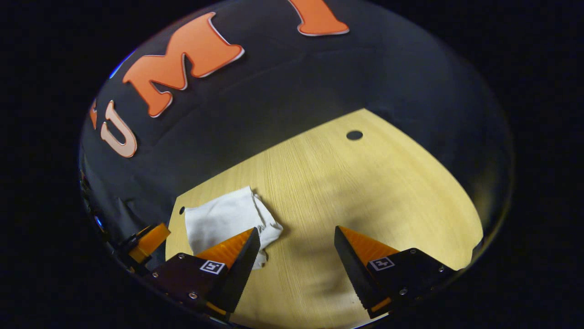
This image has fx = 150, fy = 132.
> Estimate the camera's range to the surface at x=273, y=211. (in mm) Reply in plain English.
About 359 mm from the camera.
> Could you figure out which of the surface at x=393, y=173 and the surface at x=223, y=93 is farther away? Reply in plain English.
the surface at x=223, y=93
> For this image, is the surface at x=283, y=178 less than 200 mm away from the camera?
no
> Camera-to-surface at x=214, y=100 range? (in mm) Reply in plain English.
It's roughly 339 mm from the lens.
